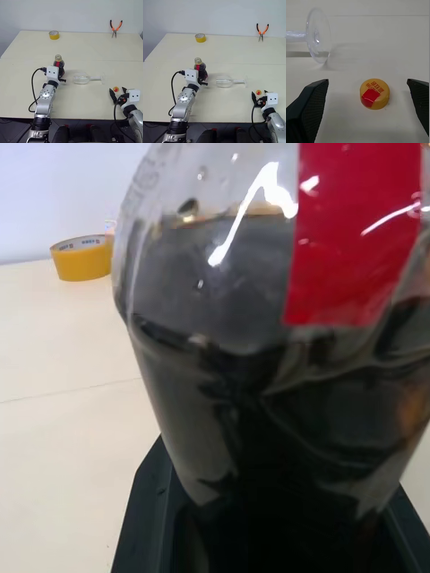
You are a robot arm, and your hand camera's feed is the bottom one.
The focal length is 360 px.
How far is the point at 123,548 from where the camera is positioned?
6.4 centimetres

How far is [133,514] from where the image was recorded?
0.065 metres

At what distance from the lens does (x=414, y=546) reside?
60 millimetres

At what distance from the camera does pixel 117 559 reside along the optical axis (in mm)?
64

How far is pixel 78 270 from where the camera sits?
477mm

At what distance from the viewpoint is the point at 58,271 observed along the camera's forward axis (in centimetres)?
48.9

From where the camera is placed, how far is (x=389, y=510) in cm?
6.8
